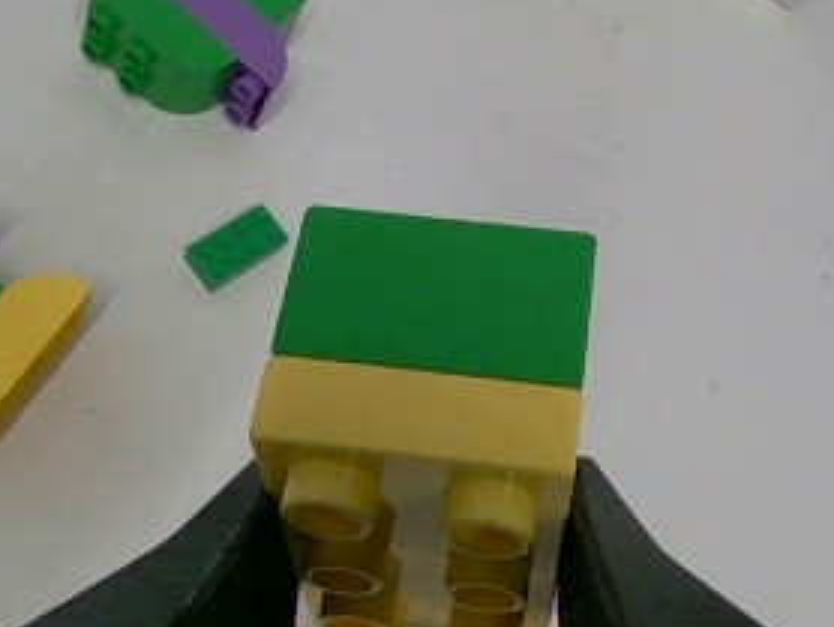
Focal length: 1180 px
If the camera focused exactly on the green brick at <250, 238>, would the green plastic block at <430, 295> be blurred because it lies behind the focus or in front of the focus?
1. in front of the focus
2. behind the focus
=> 1. in front of the focus
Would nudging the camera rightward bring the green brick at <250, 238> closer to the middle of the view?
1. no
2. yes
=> 1. no
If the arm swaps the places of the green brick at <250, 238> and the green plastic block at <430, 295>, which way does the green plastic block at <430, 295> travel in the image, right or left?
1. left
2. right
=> 1. left
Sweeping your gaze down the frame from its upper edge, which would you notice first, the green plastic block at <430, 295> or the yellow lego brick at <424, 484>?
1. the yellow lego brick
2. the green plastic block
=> 2. the green plastic block
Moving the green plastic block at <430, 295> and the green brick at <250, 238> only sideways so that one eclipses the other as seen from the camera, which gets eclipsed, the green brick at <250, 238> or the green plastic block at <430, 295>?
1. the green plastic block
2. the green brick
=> 2. the green brick
